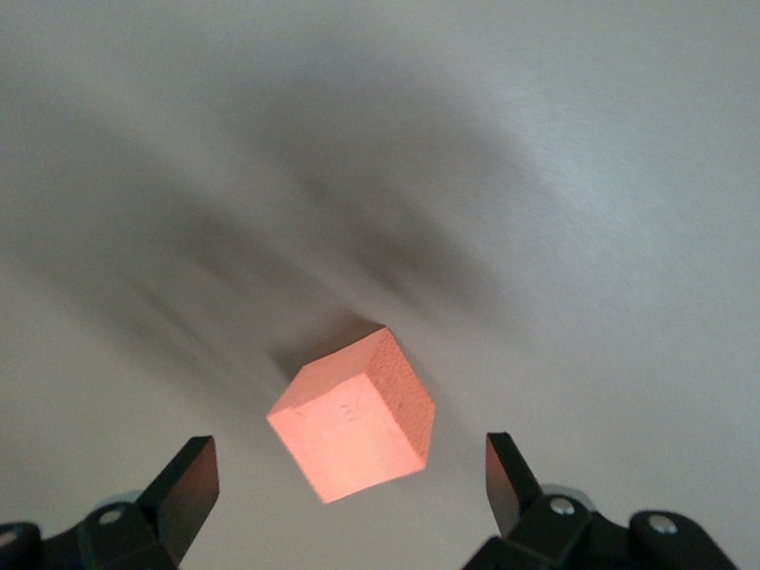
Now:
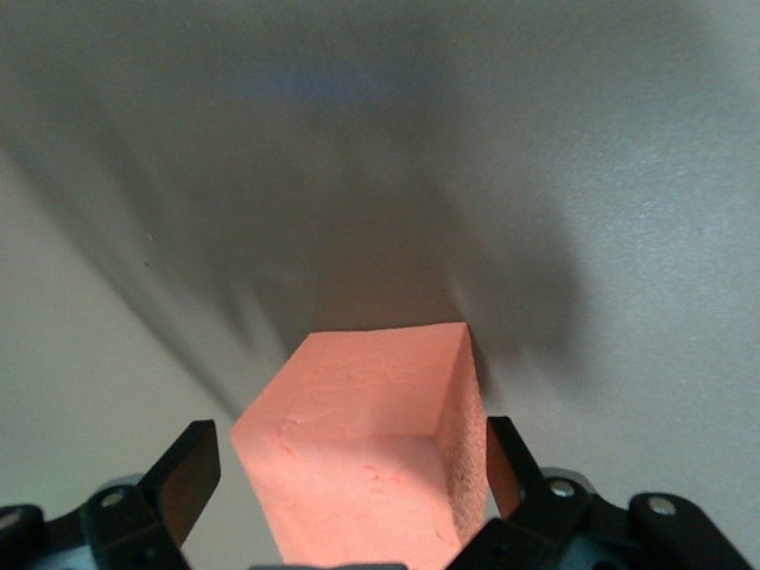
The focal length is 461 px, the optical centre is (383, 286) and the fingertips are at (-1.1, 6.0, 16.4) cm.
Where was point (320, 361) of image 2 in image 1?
[310, 376]
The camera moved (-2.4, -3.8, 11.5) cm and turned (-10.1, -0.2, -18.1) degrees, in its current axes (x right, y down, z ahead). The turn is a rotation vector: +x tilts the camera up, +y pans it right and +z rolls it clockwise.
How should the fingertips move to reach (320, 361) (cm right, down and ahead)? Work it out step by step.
Same point in image 1: (310, 376)
Lens distortion: small
With the camera's turn undone = (310, 376) rotated by (10.1, 0.2, 18.1) degrees = (301, 269)
Shift in y = 269 - 361 = -92 px
Pixels from centre = 269 - 286 = -17 px
Depth = (focal length * move down - pixels from centre * move ahead) / shift = (461 * (-3.8) - (-17) * 11.5) / (-92) = (-1751.8 - (-195.5)) / (-92) = -1556.3 / (-92) = 16.9 cm
Right of the camera = (x - centre x) * depth / focal length = (320 - 383) * 16.9 / 461 = -2.3 cm
Down from the camera = (y - centre y) * depth / focal length = (361 - 286) * 16.9 / 461 = 2.7 cm
From the fingertips = (right, down, depth) - fingertips = (-2.3, 2.7, 16.9) - (-1.1, 6.0, 16.4) = (-1.2, -3.3, 0.5) cm
Would the fingertips close on that exact spot? no
